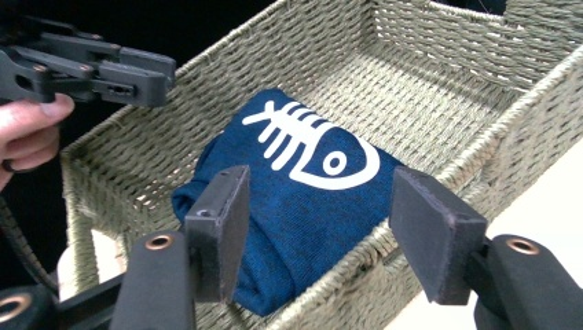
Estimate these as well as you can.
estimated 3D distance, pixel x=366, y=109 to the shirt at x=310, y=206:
16.4 cm.
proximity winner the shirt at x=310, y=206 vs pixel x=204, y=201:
Pixel x=204, y=201.
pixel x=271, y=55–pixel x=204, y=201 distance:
29.6 cm.
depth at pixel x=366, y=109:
34.2 cm.
